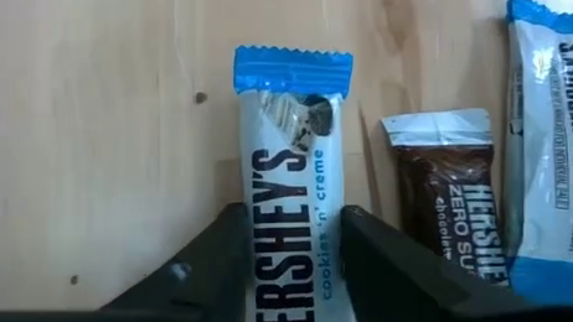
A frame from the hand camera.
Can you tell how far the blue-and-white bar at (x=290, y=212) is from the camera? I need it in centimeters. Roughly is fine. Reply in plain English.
Approximately 8 cm.
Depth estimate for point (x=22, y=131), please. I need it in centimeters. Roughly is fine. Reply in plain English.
Around 8 cm.
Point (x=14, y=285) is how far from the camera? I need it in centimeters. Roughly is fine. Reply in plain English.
It's 7 cm away.
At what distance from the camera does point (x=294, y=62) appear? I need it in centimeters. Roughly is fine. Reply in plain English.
It's 8 cm away.
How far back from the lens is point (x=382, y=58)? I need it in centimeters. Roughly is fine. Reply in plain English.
The depth is 9 cm.
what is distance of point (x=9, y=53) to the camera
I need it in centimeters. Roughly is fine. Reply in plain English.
Point (x=9, y=53) sits about 8 cm away.
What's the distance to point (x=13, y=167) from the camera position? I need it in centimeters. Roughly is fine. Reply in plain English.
The camera is 7 cm from point (x=13, y=167).
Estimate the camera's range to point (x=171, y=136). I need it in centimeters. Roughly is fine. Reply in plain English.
It's about 8 cm away.
